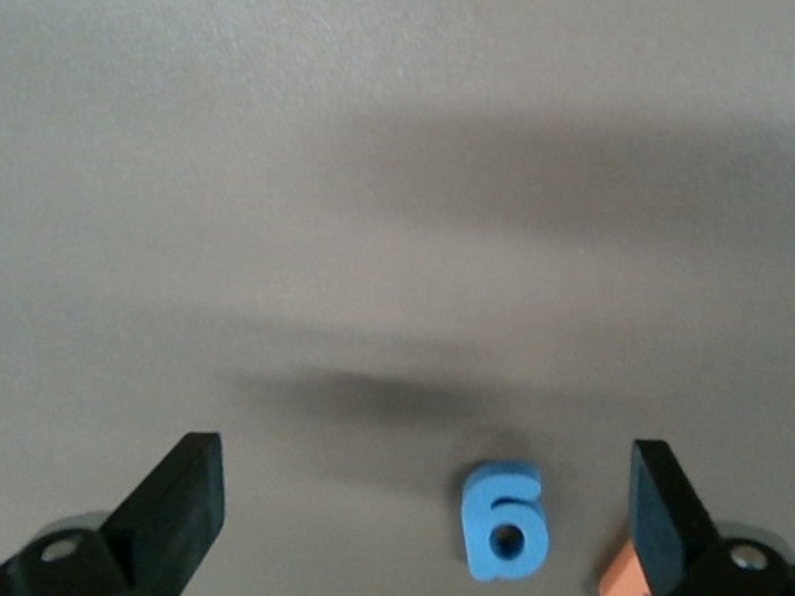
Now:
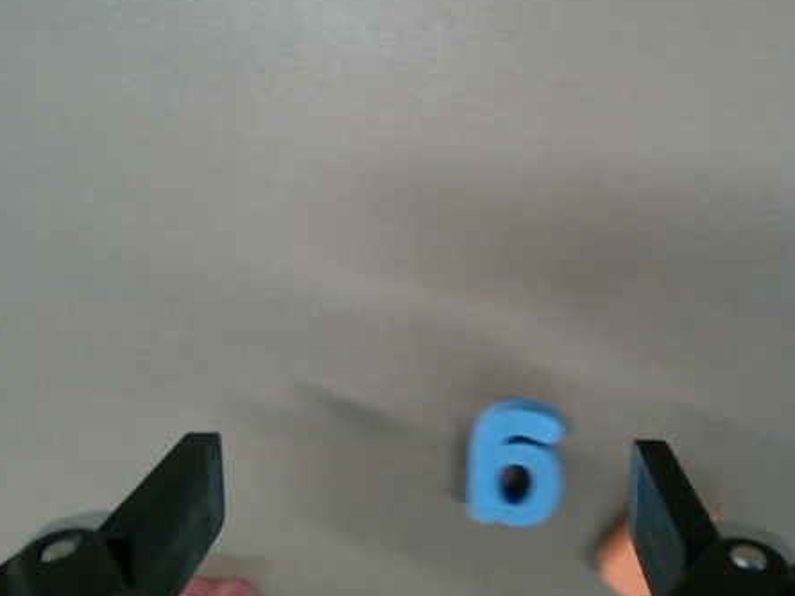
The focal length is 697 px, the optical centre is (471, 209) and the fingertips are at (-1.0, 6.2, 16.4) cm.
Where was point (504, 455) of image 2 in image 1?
[494, 515]
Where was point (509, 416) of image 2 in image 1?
[494, 480]
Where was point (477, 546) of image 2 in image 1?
out of view
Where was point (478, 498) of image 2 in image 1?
[475, 557]
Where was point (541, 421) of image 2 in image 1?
[524, 482]
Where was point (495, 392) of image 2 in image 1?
[479, 455]
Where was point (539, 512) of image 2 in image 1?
[535, 562]
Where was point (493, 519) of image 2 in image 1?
[492, 575]
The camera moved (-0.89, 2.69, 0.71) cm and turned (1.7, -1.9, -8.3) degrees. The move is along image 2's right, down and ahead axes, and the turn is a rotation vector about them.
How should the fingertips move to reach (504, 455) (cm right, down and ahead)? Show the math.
Same point in image 1: (494, 515)
Lens distortion: small
With the camera's turn undone = (494, 515) rotated by (-1.7, 1.9, 8.3) degrees = (471, 542)
Parallax in y = 542 − 455 = 87 px
Pixels from centre = 542 − 209 = 333 px
Depth = (focal length × move down − pixels from centre × move ahead) / parallax = (697 × 2.69 − 333 × 0.71) / 87 = (1874.93 − 236.43) / 87 = 1638.5 / 87 = 18.8 cm
Right of the camera = (x − centre x) × depth / focal length = (504 − 471) × 18.8 / 697 = 0.9 cm
Down from the camera = (y − centre y) × depth / focal length = (455 − 209) × 18.8 / 697 = 6.6 cm
Offset = (right, down, depth) − fingertips = (0.9, 6.6, 18.8) − (-1.0, 6.2, 16.4) = (1.9, 0.4, 2.4) cm
Would the fingertips close on that exact spot? no
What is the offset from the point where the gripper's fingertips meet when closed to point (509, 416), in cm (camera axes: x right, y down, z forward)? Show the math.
Same point in image 1: (494, 480)
Lens distortion: small
With the camera's turn undone = (494, 480) rotated by (-1.7, 1.9, 8.3) degrees = (476, 506)
Parallax in y = 506 − 416 = 90 px
Pixels from centre = 506 − 209 = 297 px
Depth = (focal length × move down − pixels from centre × move ahead) / parallax = (697 × 2.69 − 297 × 0.71) / 90 = (1874.93 − 210.87) / 90 = 1664.06 / 90 = 18.5 cm
Right of the camera = (x − centre x) × depth / focal length = (509 − 471) × 18.5 / 697 = 1.0 cm
Down from the camera = (y − centre y) × depth / focal length = (416 − 209) × 18.5 / 697 = 5.5 cm
Offset = (right, down, depth) − fingertips = (1.0, 5.5, 18.5) − (-1.0, 6.2, 16.4) = (2.0, -0.7, 2.1) cm
Would the fingertips close on that exact spot? no
